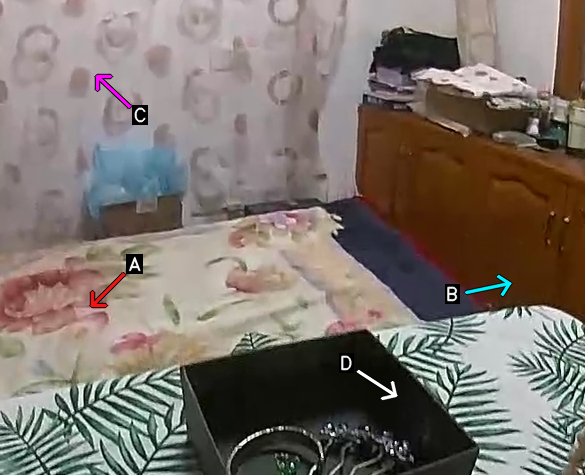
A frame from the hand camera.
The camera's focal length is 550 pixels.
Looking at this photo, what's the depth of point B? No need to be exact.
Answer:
1.7 m
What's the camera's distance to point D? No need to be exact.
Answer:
0.3 m
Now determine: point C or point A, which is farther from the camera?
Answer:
point C
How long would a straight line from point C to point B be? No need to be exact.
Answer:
1.6 m
